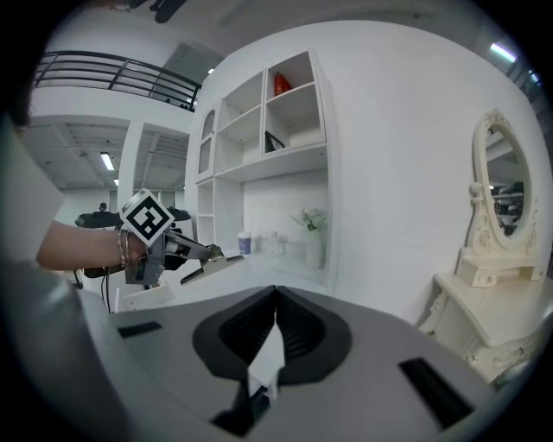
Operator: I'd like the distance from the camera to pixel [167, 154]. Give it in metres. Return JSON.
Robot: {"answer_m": 2.447}
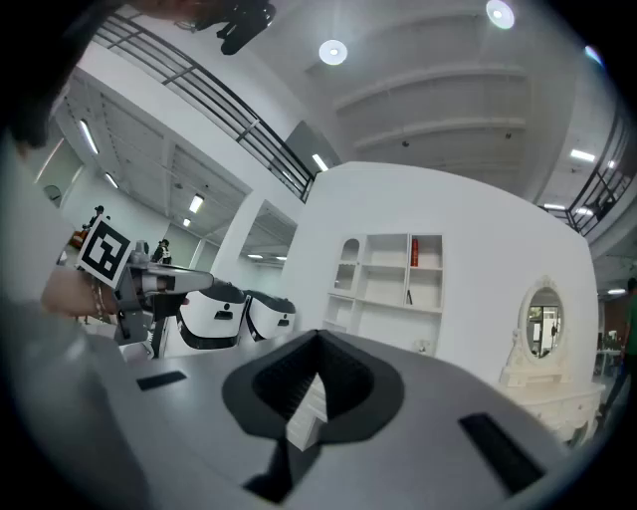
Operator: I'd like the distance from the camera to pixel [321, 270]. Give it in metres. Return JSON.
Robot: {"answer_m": 1.888}
